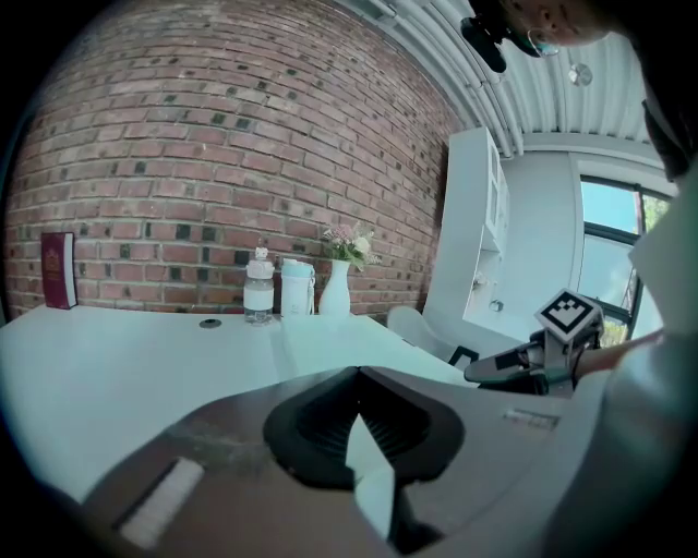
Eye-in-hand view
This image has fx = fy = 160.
- What's the camera's distance to the point at (488,193)?
- ~64.3 centimetres
- What's the camera's distance to the point at (314,145)?
- ~45.2 centimetres
- What's the camera's distance to the point at (395,196)?
- ~70.4 centimetres
- What's the camera's distance to the point at (364,267)?
- ~69.8 centimetres
